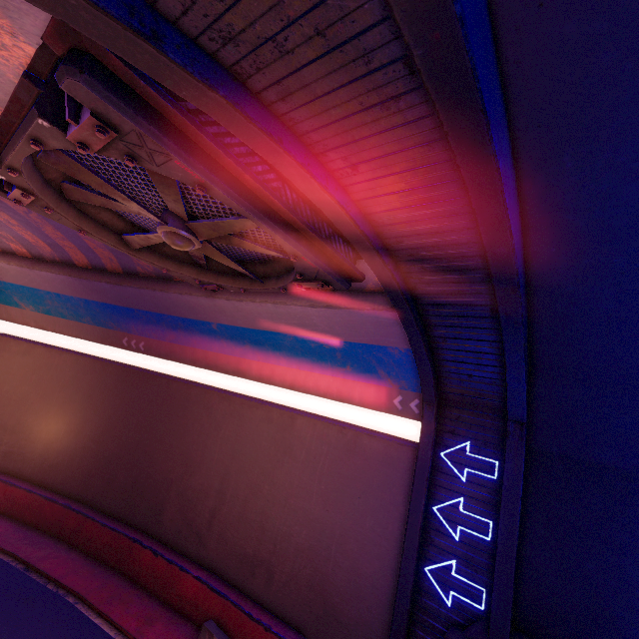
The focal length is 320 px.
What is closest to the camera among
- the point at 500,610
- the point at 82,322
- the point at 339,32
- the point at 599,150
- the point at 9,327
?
the point at 339,32

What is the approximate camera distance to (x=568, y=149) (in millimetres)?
3943

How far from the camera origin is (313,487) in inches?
439

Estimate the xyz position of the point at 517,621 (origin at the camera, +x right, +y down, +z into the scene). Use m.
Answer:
(4.36, 6.65, 7.03)

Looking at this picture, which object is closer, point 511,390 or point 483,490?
point 511,390

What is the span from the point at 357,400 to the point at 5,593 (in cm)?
1326

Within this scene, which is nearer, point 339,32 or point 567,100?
point 339,32

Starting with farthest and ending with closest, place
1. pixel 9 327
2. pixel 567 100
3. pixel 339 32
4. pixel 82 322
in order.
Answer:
pixel 9 327
pixel 82 322
pixel 567 100
pixel 339 32

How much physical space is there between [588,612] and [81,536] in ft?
56.9

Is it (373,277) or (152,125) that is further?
(373,277)

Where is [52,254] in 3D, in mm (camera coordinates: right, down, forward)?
(-11710, -2867, 14008)

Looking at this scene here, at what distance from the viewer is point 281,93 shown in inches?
133

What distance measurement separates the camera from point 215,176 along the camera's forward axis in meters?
4.27

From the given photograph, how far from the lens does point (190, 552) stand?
1240cm

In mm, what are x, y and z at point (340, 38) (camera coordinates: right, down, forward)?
(183, -2390, 2717)

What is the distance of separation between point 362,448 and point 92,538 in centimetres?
1223

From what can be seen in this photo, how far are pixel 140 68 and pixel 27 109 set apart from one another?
2.56 m

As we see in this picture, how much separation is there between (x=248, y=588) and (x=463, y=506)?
8185 millimetres

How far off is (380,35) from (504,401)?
815cm

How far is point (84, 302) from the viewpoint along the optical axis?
15.8 metres

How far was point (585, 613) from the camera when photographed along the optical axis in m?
6.51

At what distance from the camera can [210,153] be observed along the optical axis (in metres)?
4.15

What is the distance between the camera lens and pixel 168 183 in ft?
17.4
